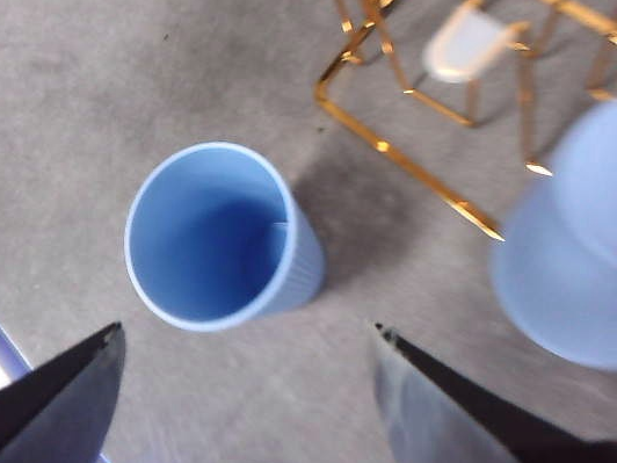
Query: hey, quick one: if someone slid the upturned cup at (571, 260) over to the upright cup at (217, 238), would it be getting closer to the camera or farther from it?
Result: Farther
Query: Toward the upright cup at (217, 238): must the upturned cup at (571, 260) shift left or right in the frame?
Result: Left
